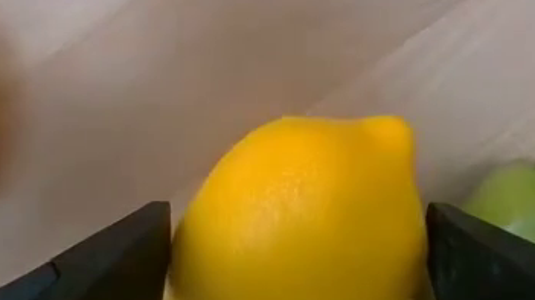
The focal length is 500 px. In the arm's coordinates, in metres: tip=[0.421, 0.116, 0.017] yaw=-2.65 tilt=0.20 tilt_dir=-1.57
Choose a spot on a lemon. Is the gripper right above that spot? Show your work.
Lemon: at (297, 253)
Where the gripper would land: (283, 225)
Gap right in the picture ≈ -0.001 m
Gap up in the picture ≈ 0.002 m
Picture right, in the arm's axes = (cos(yaw), sin(yaw)) = (cos(-2.65), sin(-2.65)) = (-0.882, -0.472)
Picture up, in the arm's axes = (-sin(yaw), cos(yaw)) = (0.472, -0.882)
Move = gap right × picture right + gap up × picture up = -0.001 × (-0.882, -0.472) + 0.002 × (0.472, -0.882) = (0.002, -0.001) m
Goal = tip + move = (0.421, 0.116) + (0.002, -0.001) = (0.423, 0.115) m
Distance to move = √(0.002² + (-0.001)²) = 0.002 m
Lined up (within 0.02 m)? 0.002 < 0.02, so yes
